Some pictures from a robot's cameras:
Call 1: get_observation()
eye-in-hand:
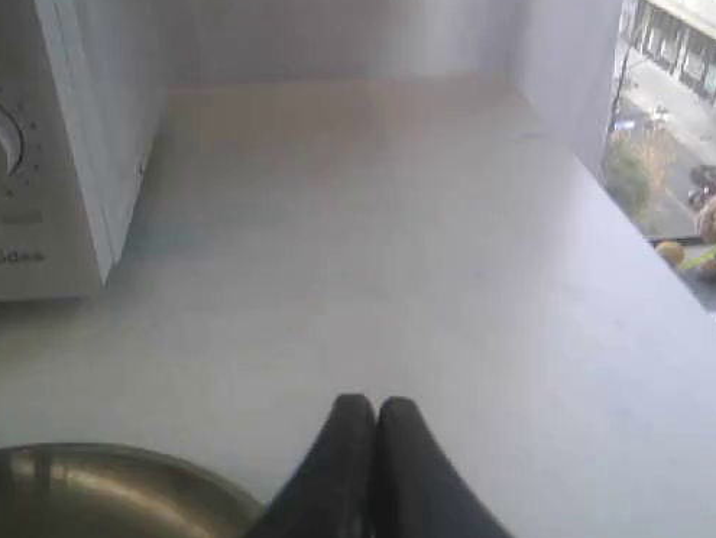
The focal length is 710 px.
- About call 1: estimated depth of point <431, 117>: 666mm
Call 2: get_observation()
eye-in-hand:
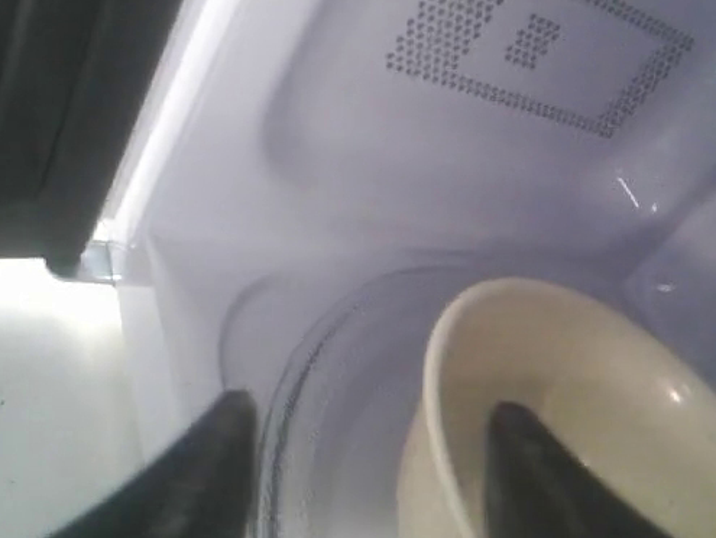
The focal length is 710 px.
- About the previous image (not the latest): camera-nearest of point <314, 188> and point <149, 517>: Point <149, 517>
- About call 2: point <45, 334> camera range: 249mm
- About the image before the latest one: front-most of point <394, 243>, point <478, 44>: Point <394, 243>
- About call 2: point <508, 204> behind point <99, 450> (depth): 87mm
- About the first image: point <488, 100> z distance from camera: 701mm
